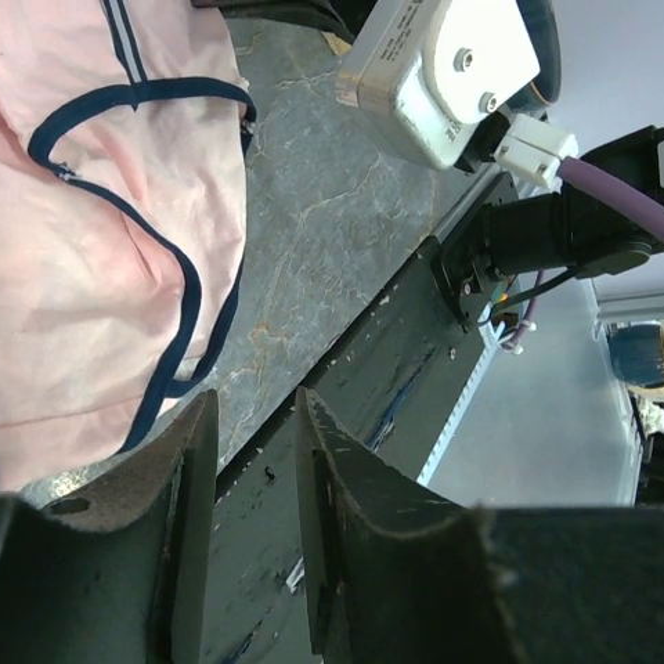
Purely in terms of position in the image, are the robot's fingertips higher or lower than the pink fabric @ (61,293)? lower
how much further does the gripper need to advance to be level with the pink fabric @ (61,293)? 5.6 cm
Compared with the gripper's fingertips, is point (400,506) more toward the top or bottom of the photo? bottom
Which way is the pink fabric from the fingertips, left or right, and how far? 7.1 cm left
